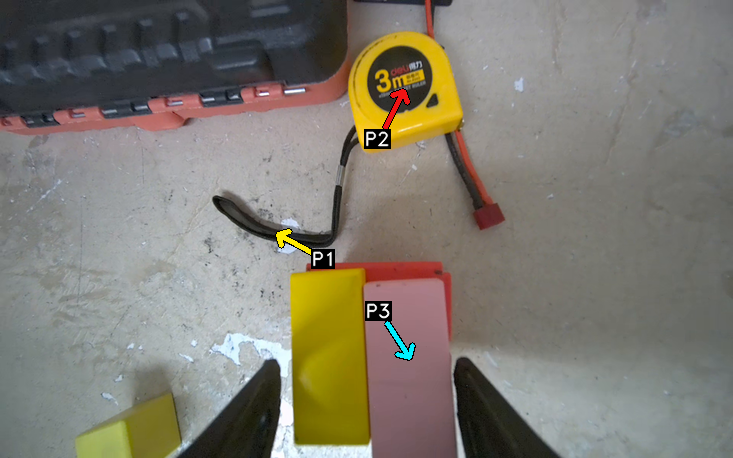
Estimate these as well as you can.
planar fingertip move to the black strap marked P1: Left: 5 cm, up: 1 cm.
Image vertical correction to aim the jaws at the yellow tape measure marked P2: Up.
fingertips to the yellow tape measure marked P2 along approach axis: 9 cm.
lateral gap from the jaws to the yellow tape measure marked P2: Right: 2 cm.
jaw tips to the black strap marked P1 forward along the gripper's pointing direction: 8 cm.
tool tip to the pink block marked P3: 2 cm.
